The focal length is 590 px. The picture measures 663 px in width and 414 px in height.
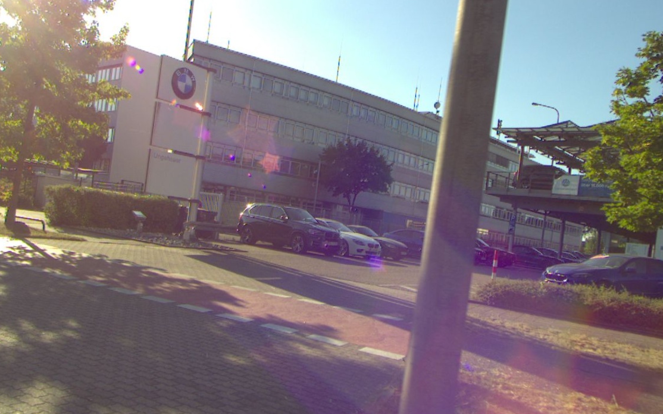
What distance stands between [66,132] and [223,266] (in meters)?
6.26

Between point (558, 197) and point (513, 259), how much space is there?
4.50 m

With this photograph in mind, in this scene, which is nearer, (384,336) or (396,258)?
(384,336)

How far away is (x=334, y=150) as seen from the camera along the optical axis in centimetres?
5843

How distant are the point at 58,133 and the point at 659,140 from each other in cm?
1514

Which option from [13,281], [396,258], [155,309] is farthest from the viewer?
[396,258]

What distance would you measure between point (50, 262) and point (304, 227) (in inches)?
466

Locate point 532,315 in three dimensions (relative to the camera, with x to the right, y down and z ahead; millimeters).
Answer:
(4025, 2106, 12032)

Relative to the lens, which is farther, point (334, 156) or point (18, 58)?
point (334, 156)

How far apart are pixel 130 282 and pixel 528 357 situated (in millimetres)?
6156

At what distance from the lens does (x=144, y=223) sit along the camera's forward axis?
71.9ft

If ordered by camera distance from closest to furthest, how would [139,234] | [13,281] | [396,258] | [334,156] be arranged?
1. [13,281]
2. [139,234]
3. [396,258]
4. [334,156]

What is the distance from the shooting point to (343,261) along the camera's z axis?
21279 millimetres

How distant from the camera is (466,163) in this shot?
245 cm

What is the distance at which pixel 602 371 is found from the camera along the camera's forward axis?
7.45 meters

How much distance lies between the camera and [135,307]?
7609 millimetres

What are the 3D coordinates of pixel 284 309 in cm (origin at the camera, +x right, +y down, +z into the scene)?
(-72, 150, 890)

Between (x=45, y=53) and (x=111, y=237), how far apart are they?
5.66 meters

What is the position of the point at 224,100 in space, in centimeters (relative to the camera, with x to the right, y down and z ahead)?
(-1003, -949, 5435)

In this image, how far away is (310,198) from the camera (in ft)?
199

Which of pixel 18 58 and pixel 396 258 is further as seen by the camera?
pixel 396 258

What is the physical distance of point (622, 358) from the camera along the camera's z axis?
27.9ft

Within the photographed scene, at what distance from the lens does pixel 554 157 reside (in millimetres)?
44478
